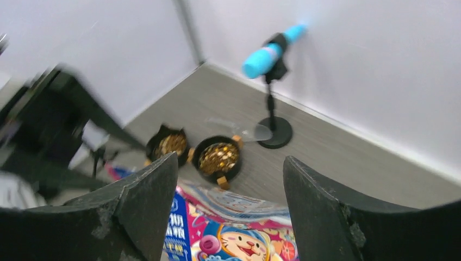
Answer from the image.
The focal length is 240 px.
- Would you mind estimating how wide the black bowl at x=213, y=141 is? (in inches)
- 5.2 in
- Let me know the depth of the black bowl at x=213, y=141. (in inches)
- 26.3 in
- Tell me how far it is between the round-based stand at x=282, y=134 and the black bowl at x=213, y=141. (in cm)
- 19.4 cm
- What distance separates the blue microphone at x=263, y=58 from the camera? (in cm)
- 45.1 cm
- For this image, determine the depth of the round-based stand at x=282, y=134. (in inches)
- 26.2 in
